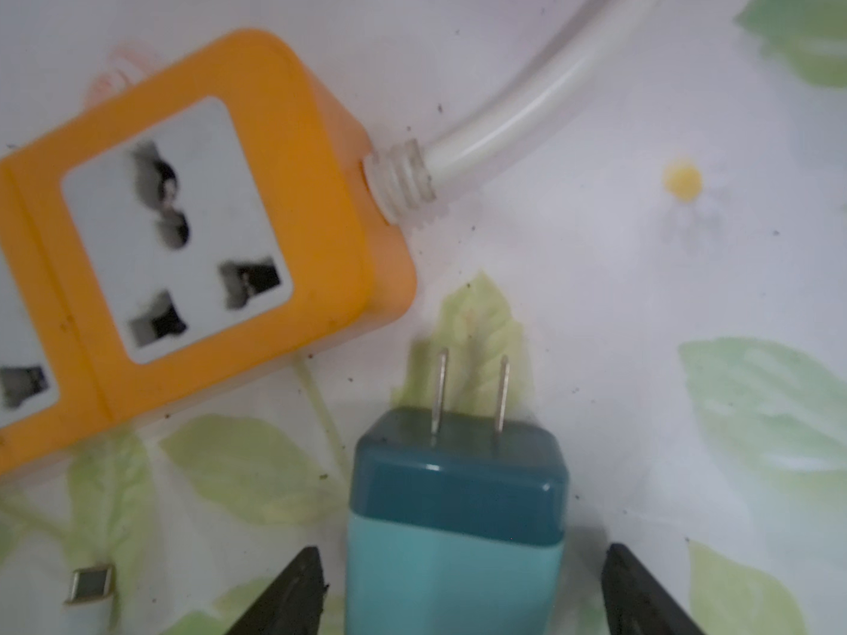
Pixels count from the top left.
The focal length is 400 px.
Which of the orange power strip at 153,258 or the teal charger plug at 454,556 would a right-to-left scan of the image pass over second?
A) the teal charger plug
B) the orange power strip
Answer: B)
Which direction word would guide someone correctly about where the teal charger plug at 454,556 is relative to the orange power strip at 153,258, right or left?
A) right
B) left
Answer: A)
Ranking the objects by how close they appear to the image's bottom edge, closest first, does the teal charger plug at 454,556 rank above the orange power strip at 153,258?
A) yes
B) no
Answer: A)
